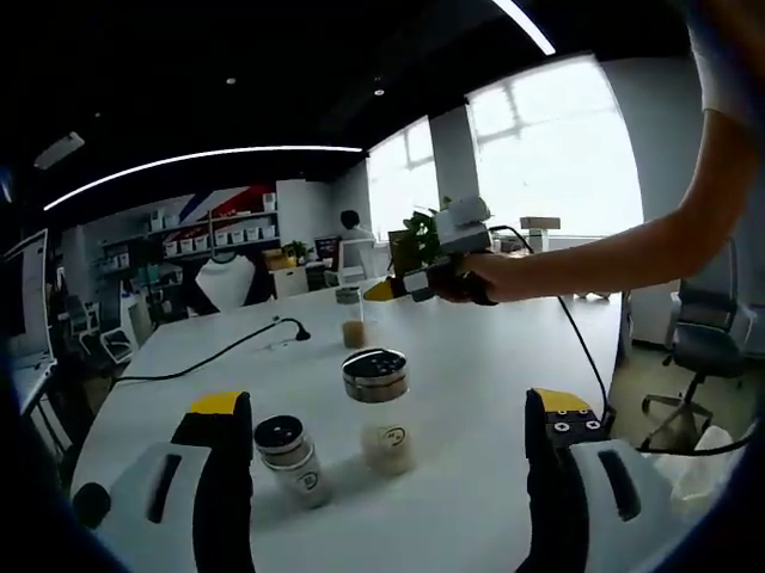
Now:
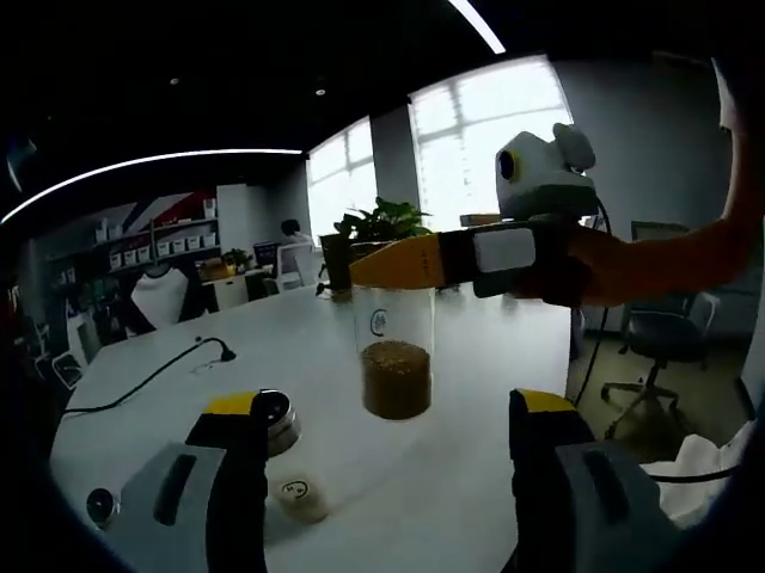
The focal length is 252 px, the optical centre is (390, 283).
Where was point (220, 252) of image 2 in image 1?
[280, 244]
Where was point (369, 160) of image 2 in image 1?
[430, 159]
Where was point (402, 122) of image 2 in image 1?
[460, 122]
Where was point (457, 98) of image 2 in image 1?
[513, 99]
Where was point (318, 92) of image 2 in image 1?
[377, 92]
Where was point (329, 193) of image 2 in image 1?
[390, 191]
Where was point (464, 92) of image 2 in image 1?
[519, 93]
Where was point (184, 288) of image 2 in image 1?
[251, 274]
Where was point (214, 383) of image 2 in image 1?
[289, 359]
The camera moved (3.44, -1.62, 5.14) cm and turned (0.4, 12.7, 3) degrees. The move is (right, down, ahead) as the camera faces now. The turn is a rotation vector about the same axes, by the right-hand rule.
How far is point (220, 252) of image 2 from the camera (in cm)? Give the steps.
Match in image 1: (280, 244)
Lens distortion: too large to triangulate
Depth ~ 396.5 cm
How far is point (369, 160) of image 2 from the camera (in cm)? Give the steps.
Match in image 1: (430, 159)
Lens distortion: too large to triangulate
Depth ~ 302.5 cm
